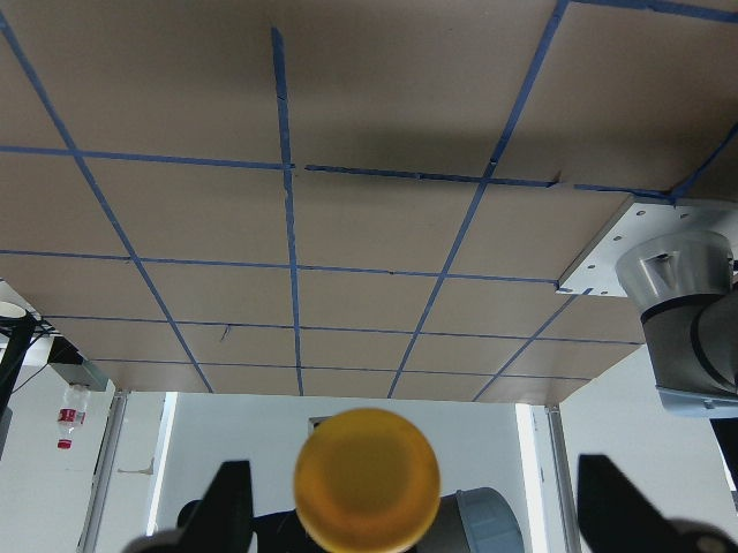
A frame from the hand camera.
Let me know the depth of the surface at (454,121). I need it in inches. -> about 22.3 inches
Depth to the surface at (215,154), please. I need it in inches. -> about 24.1 inches
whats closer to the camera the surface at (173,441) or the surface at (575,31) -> the surface at (575,31)
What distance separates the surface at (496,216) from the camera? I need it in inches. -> about 28.3 inches
